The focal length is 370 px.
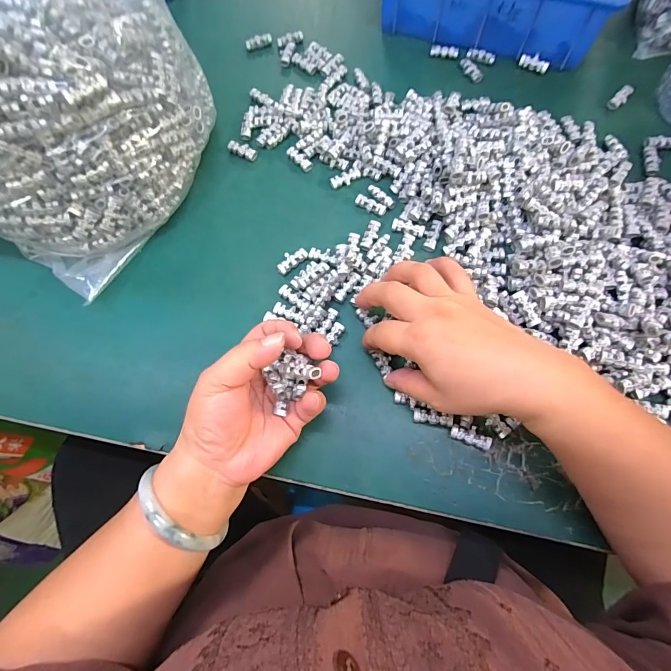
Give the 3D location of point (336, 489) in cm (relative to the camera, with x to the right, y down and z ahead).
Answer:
(0.1, 11.6, 28.3)

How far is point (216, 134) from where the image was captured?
386 mm

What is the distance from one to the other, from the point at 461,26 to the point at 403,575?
51.7 cm

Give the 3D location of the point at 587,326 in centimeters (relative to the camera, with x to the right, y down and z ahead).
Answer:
(19.9, -0.7, 29.5)

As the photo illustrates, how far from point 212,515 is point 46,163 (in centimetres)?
27.1

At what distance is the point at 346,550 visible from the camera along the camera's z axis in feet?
0.90

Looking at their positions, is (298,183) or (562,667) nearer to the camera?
(562,667)

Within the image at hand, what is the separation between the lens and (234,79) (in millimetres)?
404

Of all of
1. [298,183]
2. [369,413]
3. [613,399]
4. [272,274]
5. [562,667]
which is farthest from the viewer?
[298,183]

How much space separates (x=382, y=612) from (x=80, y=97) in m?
0.37

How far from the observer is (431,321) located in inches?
9.54

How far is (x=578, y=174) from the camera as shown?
341 mm

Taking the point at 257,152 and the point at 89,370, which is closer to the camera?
the point at 89,370

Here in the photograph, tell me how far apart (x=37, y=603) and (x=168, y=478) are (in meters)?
0.11

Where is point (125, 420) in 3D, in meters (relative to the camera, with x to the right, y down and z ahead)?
(-0.169, 0.068, 0.301)

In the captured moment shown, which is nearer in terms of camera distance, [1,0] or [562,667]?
[562,667]

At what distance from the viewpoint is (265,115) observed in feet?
1.27

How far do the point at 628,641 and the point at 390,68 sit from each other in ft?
1.71

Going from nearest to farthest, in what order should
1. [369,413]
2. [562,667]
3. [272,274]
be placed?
1. [562,667]
2. [369,413]
3. [272,274]

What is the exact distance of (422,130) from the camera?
35.5cm

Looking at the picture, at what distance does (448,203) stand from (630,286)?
6.38 inches

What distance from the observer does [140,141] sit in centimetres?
29.8

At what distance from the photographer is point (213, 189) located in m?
0.37
